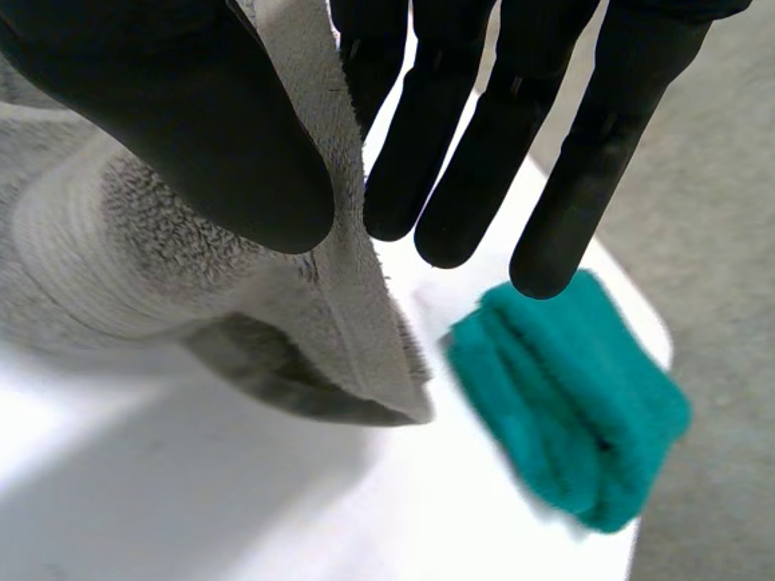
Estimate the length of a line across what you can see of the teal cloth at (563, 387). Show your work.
Real size ≈ 15.1 cm
Edges: (491, 291), (647, 497)
Apparent size = √((647 − 491)² + (497 − 291)²) = 258 px
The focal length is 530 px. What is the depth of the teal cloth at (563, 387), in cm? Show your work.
Depth = focal length × real size / apparent size = 530 × 15.1 / 258 = 31.0 cm
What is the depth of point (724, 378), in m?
0.66
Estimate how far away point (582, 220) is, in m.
0.12
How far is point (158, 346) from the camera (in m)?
0.25
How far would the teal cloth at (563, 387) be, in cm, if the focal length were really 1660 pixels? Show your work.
Depth = focal length × real size / apparent size = 1660 × 15.1 / 258 = 97.2 cm
